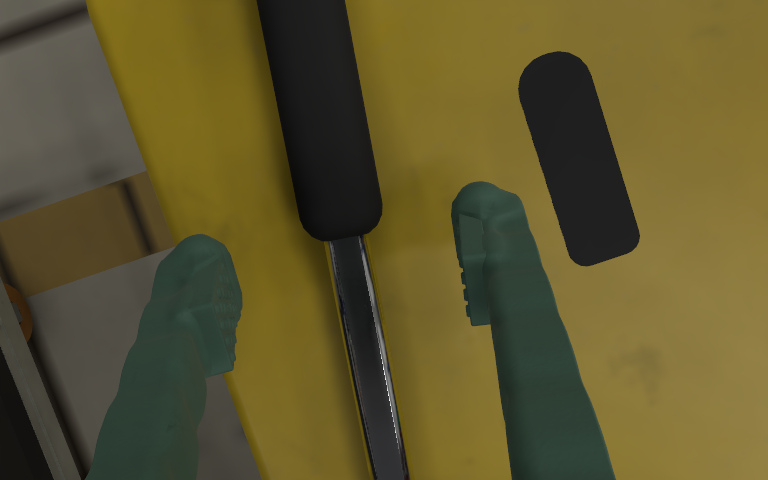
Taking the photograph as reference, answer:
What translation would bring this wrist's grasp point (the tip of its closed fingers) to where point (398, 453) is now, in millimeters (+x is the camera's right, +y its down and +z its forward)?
(15, 64, 24)

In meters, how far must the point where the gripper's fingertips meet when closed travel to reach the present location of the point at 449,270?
0.048

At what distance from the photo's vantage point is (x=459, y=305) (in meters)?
0.209

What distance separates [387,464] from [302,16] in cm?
13.8

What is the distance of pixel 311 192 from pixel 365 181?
16 millimetres

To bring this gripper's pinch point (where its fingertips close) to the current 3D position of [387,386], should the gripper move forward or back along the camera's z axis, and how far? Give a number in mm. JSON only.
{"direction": "forward", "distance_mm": 23}

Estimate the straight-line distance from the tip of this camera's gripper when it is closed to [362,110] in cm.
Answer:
4.5

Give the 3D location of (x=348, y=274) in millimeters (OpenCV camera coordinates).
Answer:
(-11, 11, 193)

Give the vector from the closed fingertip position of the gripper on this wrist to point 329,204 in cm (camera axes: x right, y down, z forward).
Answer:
(-0.5, -1.4, 1.1)

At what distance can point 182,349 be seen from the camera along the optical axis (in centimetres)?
12.3

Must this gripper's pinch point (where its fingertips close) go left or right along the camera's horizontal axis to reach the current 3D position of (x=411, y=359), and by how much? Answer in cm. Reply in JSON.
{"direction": "right", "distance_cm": 2.0}

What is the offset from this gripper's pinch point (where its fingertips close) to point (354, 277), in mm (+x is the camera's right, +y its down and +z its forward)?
(2, 8, 19)

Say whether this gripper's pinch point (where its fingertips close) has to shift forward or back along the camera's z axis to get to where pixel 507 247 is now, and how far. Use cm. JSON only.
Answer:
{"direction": "back", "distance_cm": 3.6}

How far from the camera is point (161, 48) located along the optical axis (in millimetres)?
203

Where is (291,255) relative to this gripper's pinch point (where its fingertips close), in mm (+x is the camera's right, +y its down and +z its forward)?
(-20, 2, 35)

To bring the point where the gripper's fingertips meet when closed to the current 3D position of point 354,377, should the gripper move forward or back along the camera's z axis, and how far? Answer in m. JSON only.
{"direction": "forward", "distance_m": 0.024}

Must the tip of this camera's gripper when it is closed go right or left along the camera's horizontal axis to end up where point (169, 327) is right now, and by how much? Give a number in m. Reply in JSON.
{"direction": "left", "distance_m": 0.035}

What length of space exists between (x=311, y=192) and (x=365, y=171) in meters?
0.017

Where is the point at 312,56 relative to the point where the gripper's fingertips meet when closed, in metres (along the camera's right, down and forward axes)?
(-0.010, -0.056, 0.008)

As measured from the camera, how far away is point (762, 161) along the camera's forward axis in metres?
0.203
